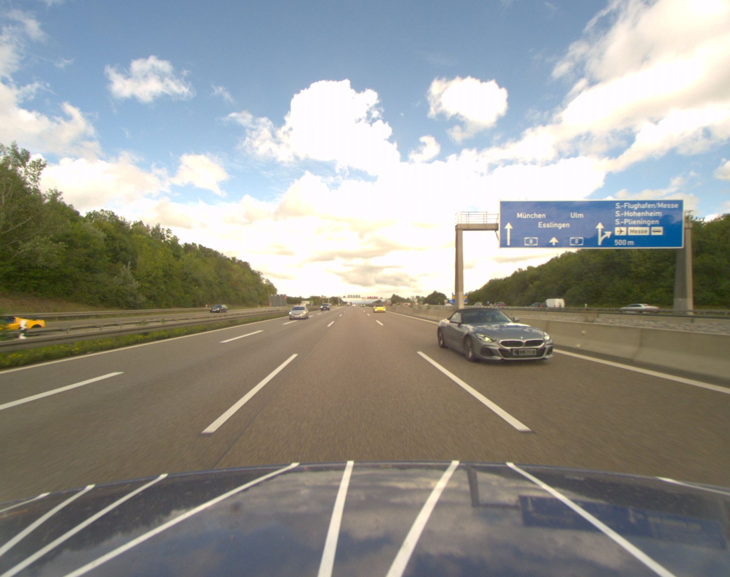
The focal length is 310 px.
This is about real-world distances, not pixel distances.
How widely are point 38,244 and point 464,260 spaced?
37036 mm

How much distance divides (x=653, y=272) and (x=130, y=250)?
86.4 meters

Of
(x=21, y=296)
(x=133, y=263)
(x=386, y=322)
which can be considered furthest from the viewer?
(x=133, y=263)

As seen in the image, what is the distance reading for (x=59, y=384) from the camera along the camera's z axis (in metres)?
6.63

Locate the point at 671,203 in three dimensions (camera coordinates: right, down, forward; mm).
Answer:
(24955, -6832, 27193)

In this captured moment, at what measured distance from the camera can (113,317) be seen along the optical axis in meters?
33.5

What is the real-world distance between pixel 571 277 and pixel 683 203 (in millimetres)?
60114

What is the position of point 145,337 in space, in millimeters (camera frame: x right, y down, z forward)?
(-10562, 2374, 14287)

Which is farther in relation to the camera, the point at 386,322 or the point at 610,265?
the point at 610,265

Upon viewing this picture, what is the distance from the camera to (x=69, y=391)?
241 inches

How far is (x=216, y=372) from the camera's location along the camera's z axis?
7681 millimetres

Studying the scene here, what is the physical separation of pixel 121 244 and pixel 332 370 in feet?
175

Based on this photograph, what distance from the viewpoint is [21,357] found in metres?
8.71

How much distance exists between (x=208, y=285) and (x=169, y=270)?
1915 cm

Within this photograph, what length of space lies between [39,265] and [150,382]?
105ft

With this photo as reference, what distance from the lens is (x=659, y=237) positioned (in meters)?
27.0

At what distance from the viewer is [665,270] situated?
2137 inches

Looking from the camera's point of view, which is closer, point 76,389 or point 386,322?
point 76,389

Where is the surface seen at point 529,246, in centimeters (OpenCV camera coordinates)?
(1348, -335, 2660)

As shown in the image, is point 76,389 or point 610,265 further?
point 610,265

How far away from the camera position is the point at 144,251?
4702 centimetres

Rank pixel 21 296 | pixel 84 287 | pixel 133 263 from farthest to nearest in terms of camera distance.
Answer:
pixel 133 263
pixel 84 287
pixel 21 296

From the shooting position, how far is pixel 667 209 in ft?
89.0
